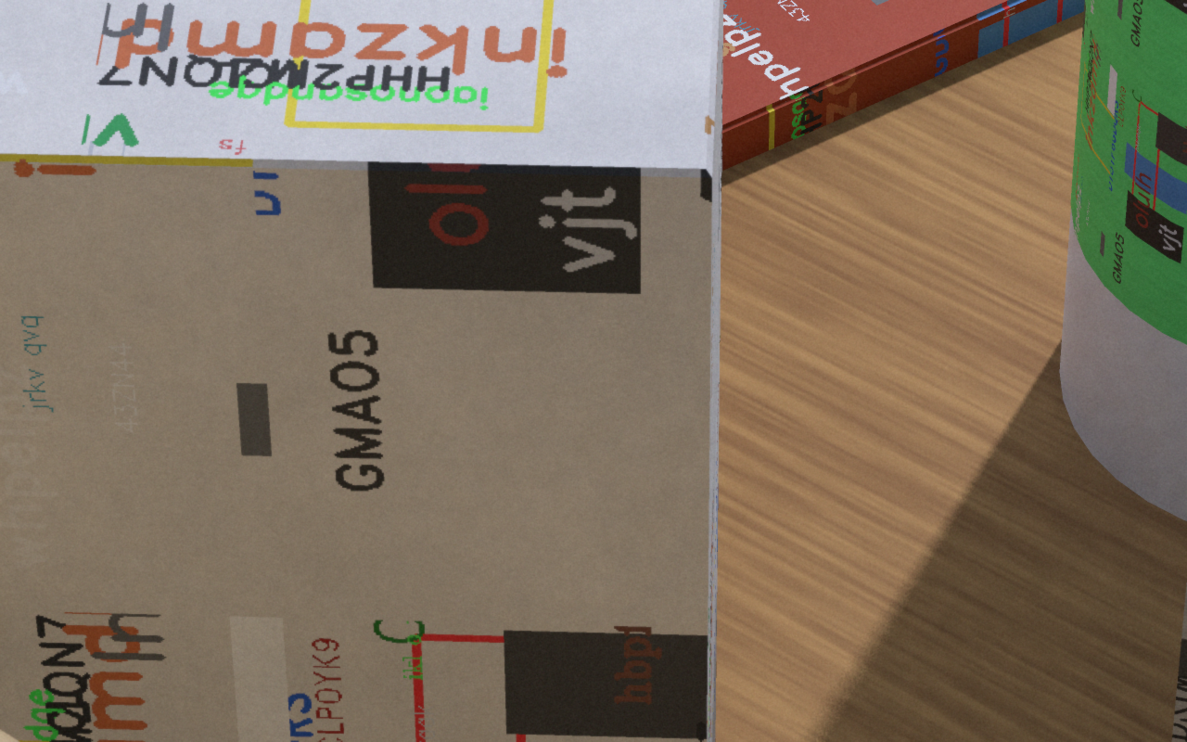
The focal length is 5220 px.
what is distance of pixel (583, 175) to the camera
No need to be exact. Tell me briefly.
Maybe 652 millimetres.
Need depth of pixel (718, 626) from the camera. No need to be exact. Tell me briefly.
The camera is 906 millimetres from pixel (718, 626).
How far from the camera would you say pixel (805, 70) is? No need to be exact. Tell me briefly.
Roughly 1005 millimetres from the viewpoint.
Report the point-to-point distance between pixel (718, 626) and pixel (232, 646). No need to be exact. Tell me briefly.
They're about 209 millimetres apart.
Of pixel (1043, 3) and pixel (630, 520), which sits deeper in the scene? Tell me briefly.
Looks like pixel (1043, 3).
